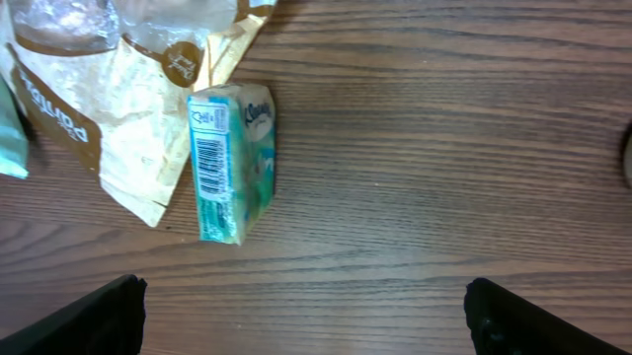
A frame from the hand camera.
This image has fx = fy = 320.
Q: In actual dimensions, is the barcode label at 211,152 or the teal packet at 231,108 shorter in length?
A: barcode label
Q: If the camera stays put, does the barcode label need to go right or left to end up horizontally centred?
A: right
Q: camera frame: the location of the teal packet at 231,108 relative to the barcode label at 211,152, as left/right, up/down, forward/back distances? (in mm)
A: right: 11, up: 18 and back: 7
